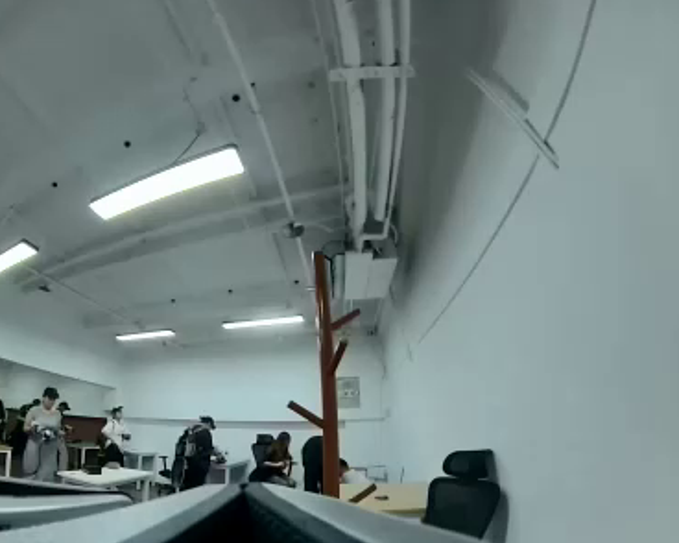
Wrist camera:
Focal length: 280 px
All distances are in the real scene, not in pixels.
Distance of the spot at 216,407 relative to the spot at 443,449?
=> Somewhere around 4.15 m.
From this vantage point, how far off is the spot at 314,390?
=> It's roughly 4.82 m from the lens.
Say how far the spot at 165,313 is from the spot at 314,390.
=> That's roughly 3.19 m.
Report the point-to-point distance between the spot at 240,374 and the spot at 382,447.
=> Looks like 2.99 m.
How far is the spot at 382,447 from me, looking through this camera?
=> The spot at 382,447 sits about 4.40 m away.
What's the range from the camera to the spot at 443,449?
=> 2.15 m from the camera.
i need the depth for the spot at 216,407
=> It's 4.49 m away.
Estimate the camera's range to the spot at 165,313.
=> Maybe 4.42 m.
